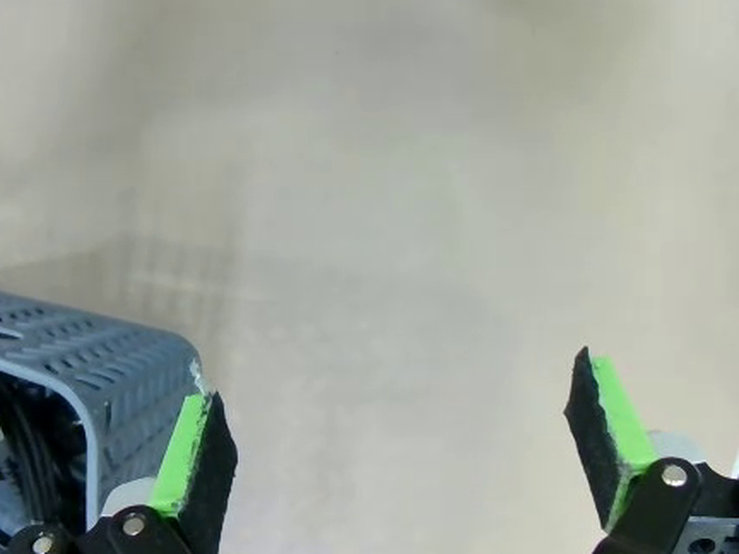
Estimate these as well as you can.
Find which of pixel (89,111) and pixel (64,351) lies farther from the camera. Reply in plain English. Pixel (89,111) is further away.
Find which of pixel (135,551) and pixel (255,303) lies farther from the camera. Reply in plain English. Pixel (255,303) is further away.
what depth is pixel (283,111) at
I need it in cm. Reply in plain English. Roughly 30.5 cm.
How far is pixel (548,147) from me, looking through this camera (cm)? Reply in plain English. That's 29.3 cm.
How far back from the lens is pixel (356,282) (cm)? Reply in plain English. Roughly 31.1 cm.
